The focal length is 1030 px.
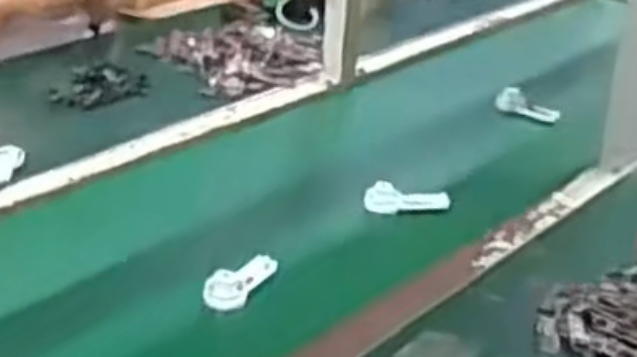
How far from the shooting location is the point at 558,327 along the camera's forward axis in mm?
931

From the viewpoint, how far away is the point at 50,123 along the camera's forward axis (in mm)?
1301

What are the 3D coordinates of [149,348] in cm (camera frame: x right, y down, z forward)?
(-14.7, 14.8, 89.7)

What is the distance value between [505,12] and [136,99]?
2.587 feet

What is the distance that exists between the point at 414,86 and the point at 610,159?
0.349m

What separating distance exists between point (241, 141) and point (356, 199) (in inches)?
8.70

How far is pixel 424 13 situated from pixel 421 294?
1088 millimetres

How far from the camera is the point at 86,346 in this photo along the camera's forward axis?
0.888 metres

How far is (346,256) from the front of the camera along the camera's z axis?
3.520ft

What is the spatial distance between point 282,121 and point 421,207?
1.017 ft

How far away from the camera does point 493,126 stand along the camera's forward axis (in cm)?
140.1

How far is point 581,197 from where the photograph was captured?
1197mm

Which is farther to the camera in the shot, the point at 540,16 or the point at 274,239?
the point at 540,16

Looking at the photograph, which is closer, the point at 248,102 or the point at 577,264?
the point at 577,264

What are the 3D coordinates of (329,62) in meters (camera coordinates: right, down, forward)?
(0.015, -0.169, 1.498)

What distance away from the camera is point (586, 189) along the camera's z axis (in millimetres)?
1214

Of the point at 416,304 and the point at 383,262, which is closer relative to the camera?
the point at 416,304

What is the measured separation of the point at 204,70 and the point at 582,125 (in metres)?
0.530

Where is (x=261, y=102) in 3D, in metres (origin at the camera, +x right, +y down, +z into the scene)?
(-0.078, -0.104, 1.402)

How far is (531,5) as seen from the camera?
192.3 cm

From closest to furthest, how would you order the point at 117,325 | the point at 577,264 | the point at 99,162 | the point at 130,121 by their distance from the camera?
the point at 117,325, the point at 577,264, the point at 99,162, the point at 130,121

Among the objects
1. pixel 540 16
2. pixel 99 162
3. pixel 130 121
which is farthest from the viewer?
pixel 540 16

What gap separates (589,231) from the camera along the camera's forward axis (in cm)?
111.5
